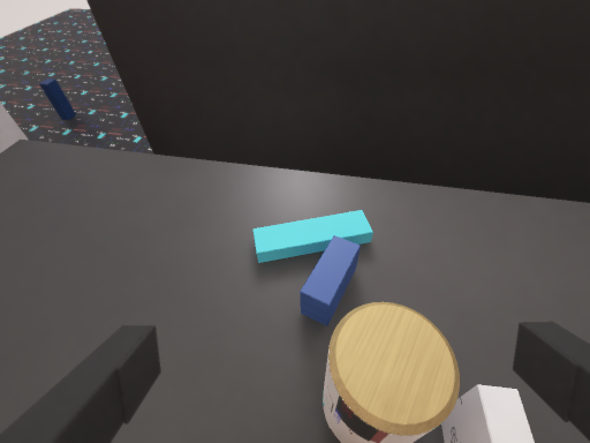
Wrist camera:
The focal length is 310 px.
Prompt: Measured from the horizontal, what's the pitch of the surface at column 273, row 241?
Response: Approximately 0 degrees.

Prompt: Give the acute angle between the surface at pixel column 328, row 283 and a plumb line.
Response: Approximately 90 degrees.

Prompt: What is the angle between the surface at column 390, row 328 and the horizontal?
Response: Approximately 0 degrees.

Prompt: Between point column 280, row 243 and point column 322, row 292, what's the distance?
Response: Approximately 9.0 cm.

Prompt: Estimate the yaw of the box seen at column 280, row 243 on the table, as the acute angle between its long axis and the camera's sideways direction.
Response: Approximately 12 degrees.

